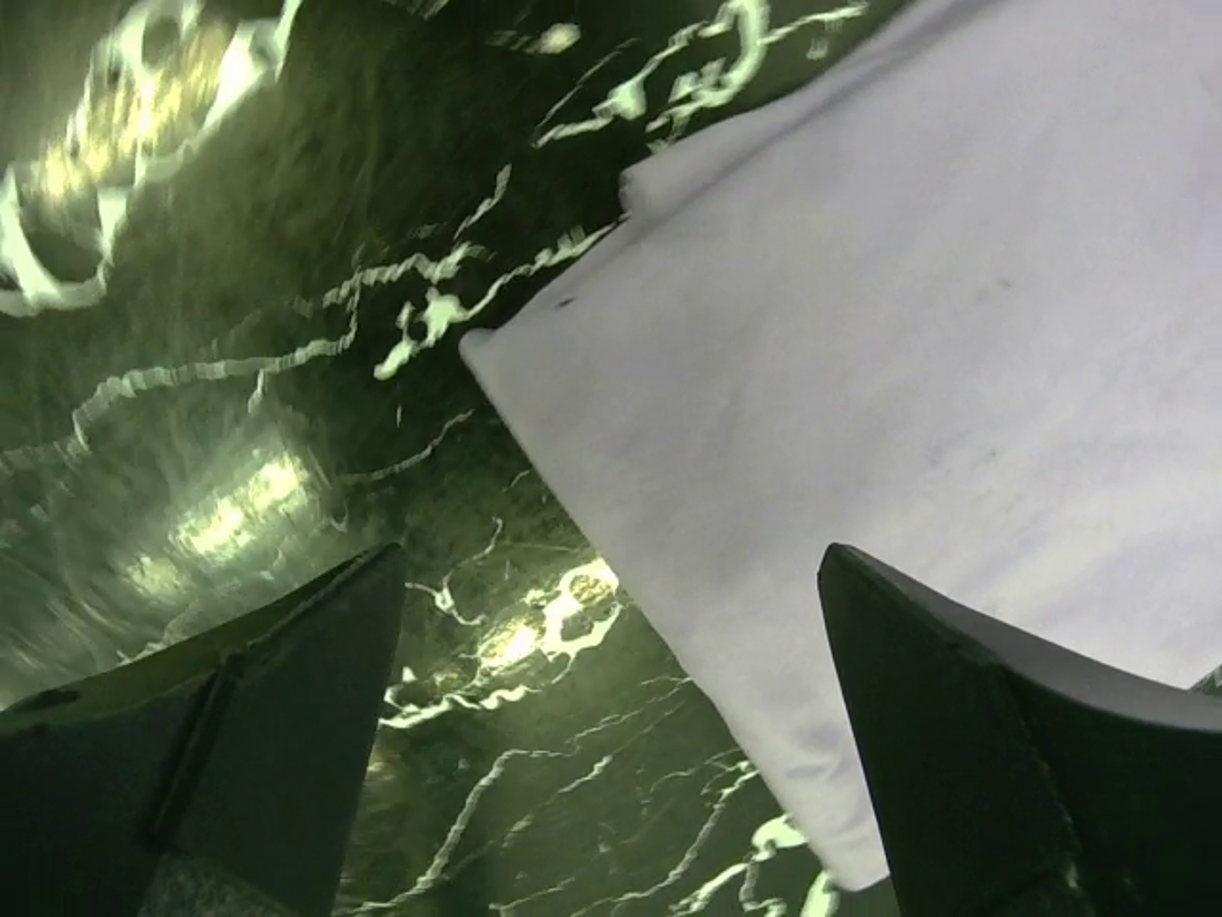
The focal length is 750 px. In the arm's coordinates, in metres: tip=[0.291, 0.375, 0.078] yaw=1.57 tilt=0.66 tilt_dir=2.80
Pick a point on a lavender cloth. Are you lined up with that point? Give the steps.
Lavender cloth: at (902, 316)
Where the gripper would land if lowered straight down: (567, 500)
Offset right in the picture ~ 0.089 m
Offset up in the picture ~ 0.045 m
Picture right, in the arm's axes = (cos(yaw), sin(yaw)) = (cos(1.57), sin(1.57)) = (0.001, 1.000)
Picture up, in the arm's axes = (-sin(yaw), cos(yaw)) = (-1.000, 0.001)
Move = offset right * picture right + offset up * picture up = 0.089 * (0.001, 1.000) + 0.045 * (-1.000, 0.001) = (-0.045, 0.089) m
Goal = tip + move = (0.291, 0.375) + (-0.045, 0.089) = (0.246, 0.464) m
Distance to move = sqrt((-0.045)**2 + 0.089**2) = 0.100 m
Lined up (within 0.02 m)? 0.100 >= 0.02, so no
